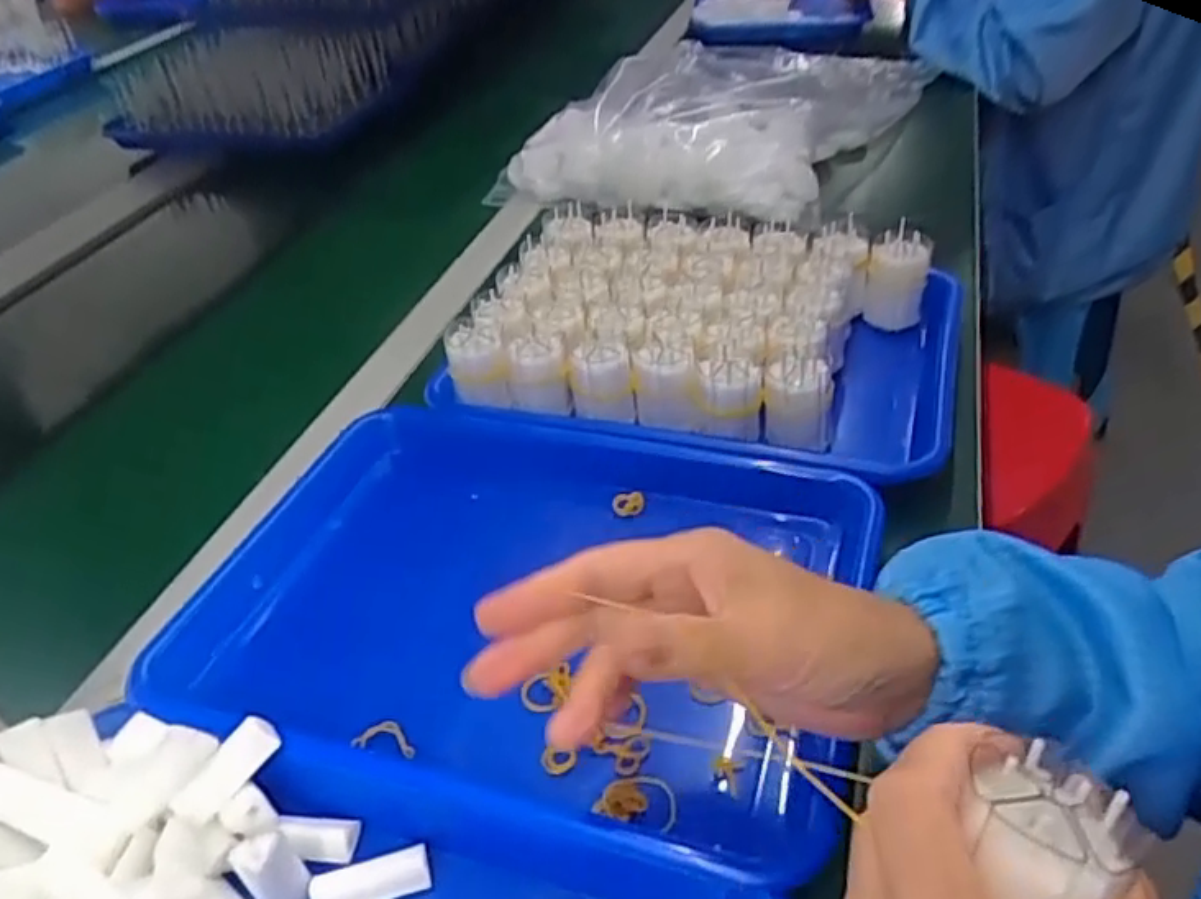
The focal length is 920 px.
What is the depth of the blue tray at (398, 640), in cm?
50.5
